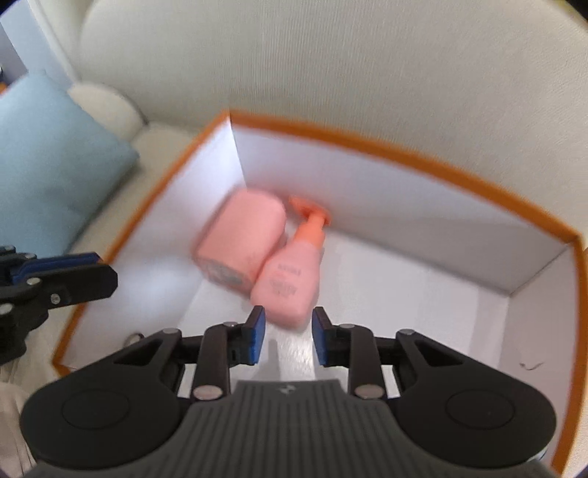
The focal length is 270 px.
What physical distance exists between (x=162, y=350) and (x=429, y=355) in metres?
0.084

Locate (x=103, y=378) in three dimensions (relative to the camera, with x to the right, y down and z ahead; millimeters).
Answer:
(-52, 33, 53)

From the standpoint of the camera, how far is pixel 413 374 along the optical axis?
0.214 feet

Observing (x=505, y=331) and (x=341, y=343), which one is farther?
(x=505, y=331)

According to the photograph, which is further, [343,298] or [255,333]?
[343,298]

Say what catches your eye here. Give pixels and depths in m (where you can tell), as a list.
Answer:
- box floor [423,313]
- orange box [401,156]: 0.172 m
- pink cylindrical container [241,239]
- pink pump bottle [285,287]

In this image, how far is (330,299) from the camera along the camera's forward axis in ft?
0.838

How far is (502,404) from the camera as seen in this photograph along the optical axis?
0.142 feet

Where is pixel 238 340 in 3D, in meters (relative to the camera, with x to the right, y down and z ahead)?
(-0.023, 0.033, 0.097)

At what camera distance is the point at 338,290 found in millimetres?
258

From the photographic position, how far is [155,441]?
38mm

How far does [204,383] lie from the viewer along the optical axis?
6.0 cm

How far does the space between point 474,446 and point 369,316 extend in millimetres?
213

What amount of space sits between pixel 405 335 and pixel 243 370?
0.184 meters

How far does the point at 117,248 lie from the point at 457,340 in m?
0.298

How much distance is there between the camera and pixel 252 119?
0.192 metres

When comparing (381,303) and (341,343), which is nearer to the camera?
(341,343)

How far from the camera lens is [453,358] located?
0.068 meters
